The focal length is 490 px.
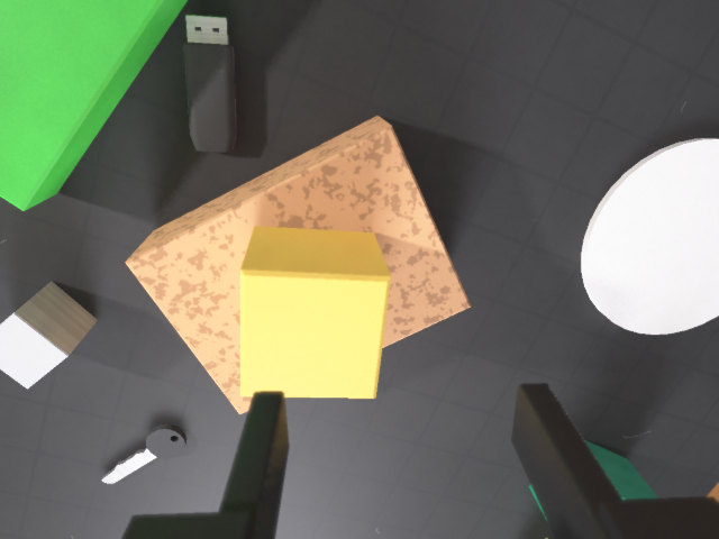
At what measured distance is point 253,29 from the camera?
0.601 feet

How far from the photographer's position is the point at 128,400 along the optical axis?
0.786 feet

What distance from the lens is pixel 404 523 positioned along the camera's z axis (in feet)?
0.95

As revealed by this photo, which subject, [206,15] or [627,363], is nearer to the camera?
[206,15]

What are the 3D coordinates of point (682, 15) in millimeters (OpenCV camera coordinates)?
(129, -102, 196)

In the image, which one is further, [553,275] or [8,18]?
[553,275]

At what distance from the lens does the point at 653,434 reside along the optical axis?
11.12 inches

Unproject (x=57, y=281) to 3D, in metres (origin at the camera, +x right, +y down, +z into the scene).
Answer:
(-0.131, 0.005, 0.213)

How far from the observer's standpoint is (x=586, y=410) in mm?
271

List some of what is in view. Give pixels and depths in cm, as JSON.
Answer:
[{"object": "key", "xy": [155, 448], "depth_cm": 24.8}, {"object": "cube", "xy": [312, 312], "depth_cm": 14.1}, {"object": "block", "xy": [65, 82], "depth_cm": 15.9}, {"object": "box", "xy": [302, 197], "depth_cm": 17.1}, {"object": "coaster", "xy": [658, 241], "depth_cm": 23.0}, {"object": "plug", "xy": [210, 84], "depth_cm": 18.0}]

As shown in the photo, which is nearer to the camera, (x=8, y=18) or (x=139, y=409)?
(x=8, y=18)

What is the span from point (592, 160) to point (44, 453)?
0.976ft

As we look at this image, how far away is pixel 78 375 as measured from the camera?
232 mm

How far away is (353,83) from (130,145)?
91 mm

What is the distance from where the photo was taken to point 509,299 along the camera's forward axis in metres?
0.24

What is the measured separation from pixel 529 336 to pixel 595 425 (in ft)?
0.25

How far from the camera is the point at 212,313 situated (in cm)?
18.5

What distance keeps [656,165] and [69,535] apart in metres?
0.35
